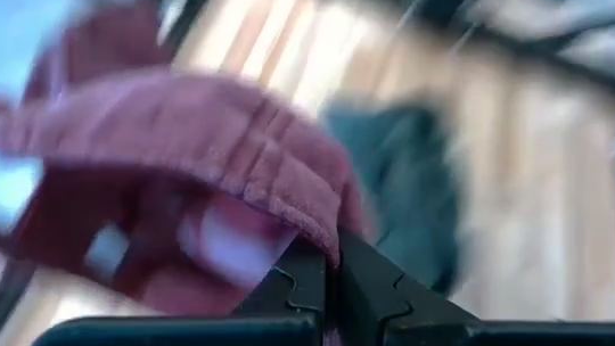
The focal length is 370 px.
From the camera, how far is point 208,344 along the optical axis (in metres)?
0.03

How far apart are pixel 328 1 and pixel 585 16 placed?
426 millimetres

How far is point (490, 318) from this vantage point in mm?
453

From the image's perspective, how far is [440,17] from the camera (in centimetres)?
63.6

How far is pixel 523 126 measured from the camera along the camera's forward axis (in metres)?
0.58

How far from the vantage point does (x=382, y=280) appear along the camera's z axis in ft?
0.23

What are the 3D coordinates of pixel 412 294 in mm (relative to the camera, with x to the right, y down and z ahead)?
(19, 22, 67)

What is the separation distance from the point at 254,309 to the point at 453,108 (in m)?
0.57

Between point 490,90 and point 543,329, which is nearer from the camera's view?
point 543,329

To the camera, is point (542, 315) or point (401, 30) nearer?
point (542, 315)

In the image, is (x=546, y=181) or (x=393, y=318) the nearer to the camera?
(x=393, y=318)

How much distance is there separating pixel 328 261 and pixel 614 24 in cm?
74.4

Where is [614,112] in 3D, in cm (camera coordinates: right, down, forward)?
(52.6, -10.4, 63.7)

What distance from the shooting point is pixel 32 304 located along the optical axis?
1.197 ft

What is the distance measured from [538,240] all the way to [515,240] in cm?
3.6

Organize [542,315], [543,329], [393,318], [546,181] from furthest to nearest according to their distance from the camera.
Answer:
[546,181], [542,315], [393,318], [543,329]

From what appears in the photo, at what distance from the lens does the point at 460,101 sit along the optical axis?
57.7cm

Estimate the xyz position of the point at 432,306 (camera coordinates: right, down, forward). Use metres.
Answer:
(0.021, 0.023, 0.062)

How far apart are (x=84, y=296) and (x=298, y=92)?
1.183 feet

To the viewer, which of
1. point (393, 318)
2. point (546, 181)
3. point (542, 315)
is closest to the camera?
point (393, 318)

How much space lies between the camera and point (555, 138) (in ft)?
1.92

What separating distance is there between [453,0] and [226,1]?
37.0cm

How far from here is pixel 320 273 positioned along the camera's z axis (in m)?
0.07
